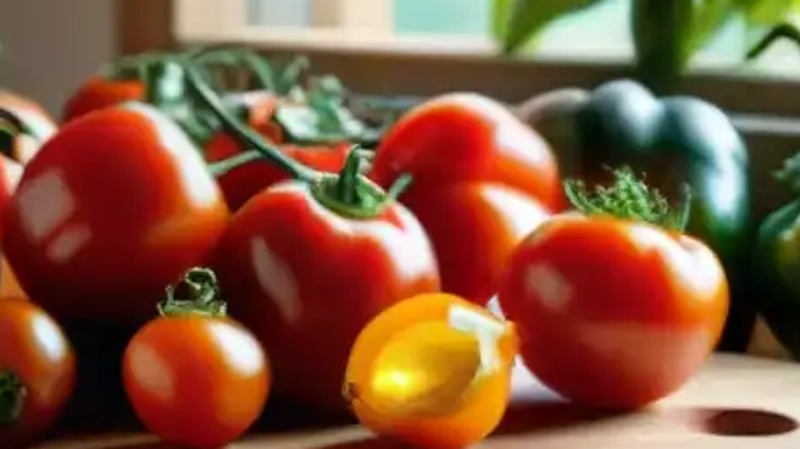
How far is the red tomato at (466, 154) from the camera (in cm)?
113.5
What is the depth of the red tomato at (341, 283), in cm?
97.6
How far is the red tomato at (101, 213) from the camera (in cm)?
100.3
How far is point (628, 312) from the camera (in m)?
0.966
